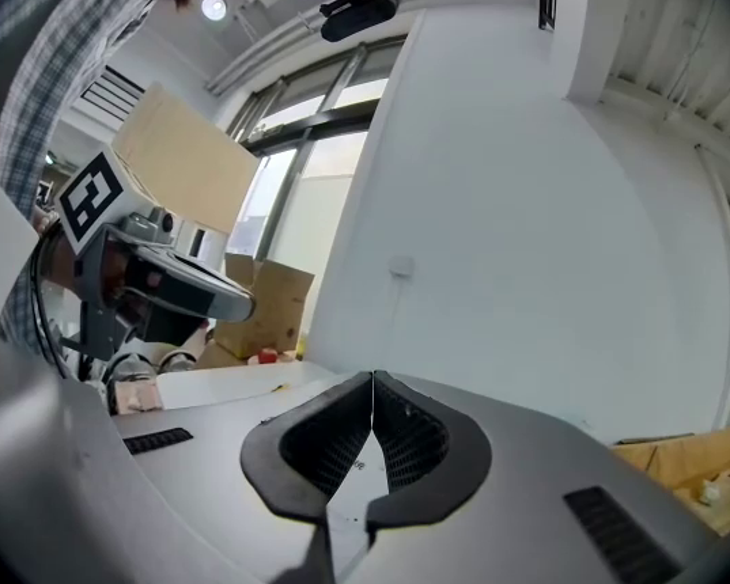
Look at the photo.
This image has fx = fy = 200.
Question: What's nearer the camera in this picture, the spot at pixel (363, 163) or the spot at pixel (241, 394)? Answer in a sentence.
Answer: Of the spot at pixel (363, 163) and the spot at pixel (241, 394), the camera is closer to the spot at pixel (241, 394).

Question: Range to the spot at pixel (351, 126)? Answer in a sentence.
Answer: In this image, the depth of the spot at pixel (351, 126) is roughly 153.6 centimetres.

Question: distance camera the spot at pixel (348, 409)
Answer in a sentence.
Answer: The estimated depth of the spot at pixel (348, 409) from the camera is 9.0 centimetres.

Question: between the spot at pixel (185, 228) and the spot at pixel (207, 366) which is further from camera
Answer in a sentence.
Answer: In this photo, of the spot at pixel (185, 228) and the spot at pixel (207, 366), the more distant one is the spot at pixel (185, 228).

